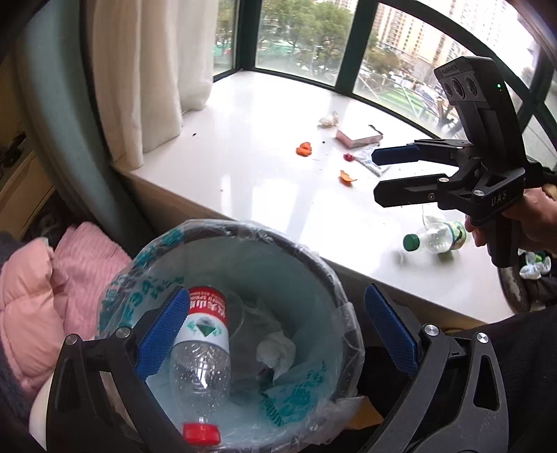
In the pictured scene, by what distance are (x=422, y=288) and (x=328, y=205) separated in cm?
24.6

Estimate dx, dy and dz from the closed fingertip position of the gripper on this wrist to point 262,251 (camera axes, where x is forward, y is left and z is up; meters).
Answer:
(0.104, 0.016, 0.008)

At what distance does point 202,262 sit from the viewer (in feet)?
0.817

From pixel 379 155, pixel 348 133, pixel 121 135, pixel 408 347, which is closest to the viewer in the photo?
pixel 408 347

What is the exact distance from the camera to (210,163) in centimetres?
42.8

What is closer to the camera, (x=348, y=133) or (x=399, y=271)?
(x=399, y=271)

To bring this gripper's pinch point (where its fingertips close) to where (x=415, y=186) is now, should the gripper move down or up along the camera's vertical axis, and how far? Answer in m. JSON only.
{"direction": "up", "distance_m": 0.060}

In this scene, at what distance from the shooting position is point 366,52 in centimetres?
59.4

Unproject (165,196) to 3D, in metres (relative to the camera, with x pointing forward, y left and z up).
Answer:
(0.397, 0.229, 0.061)

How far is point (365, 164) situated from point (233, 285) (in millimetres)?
421

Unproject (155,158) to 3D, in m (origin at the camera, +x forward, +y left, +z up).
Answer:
(0.424, 0.284, 0.159)

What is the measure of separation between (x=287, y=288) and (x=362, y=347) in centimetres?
12.7

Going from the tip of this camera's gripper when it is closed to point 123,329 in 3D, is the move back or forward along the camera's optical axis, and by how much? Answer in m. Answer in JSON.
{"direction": "back", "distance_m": 0.067}

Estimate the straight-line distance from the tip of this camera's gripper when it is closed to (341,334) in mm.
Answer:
104

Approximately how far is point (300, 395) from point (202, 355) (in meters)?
0.112

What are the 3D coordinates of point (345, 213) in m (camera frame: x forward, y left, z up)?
(0.394, -0.132, 0.025)

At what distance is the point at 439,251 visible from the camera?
0.342 meters

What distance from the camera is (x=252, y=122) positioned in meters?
0.542

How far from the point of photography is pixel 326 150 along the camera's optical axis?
1.654ft

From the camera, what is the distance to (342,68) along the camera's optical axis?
68.4 cm

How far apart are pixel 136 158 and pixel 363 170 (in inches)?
21.01

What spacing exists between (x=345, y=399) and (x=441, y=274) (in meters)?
0.357

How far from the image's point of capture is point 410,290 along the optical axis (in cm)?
31.4

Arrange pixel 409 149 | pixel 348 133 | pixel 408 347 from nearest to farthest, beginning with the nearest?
pixel 408 347 → pixel 409 149 → pixel 348 133

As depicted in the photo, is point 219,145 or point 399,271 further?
point 219,145

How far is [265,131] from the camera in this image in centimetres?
51.9
